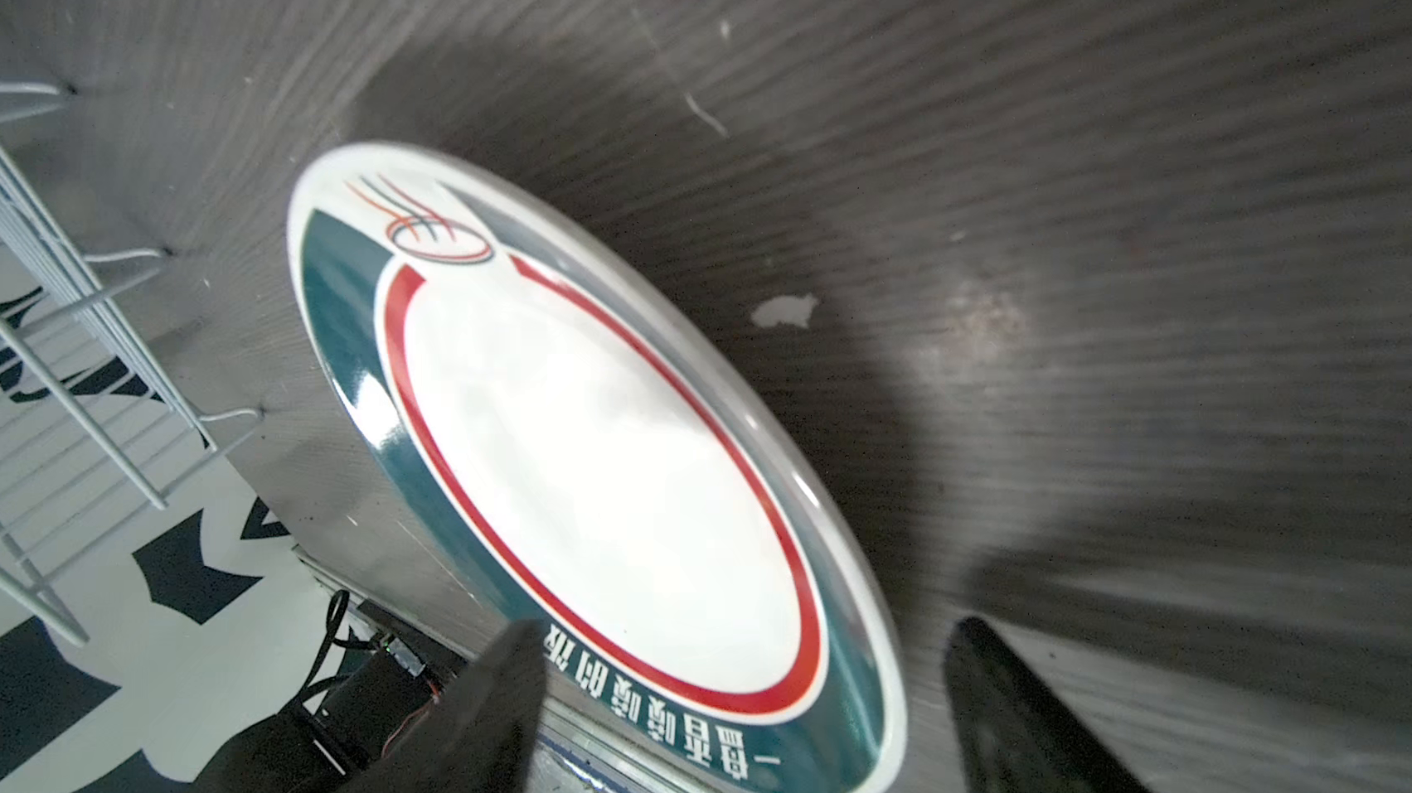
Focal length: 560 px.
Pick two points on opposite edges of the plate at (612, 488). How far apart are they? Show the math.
Physical size ≈ 15.3 cm
Edge pixels: (306, 171), (893, 779)
Apparent size = √((893 - 306)² + (779 - 171)²) = 845 px
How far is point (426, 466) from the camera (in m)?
0.179
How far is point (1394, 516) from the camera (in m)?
0.059
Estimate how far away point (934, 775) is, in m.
0.137
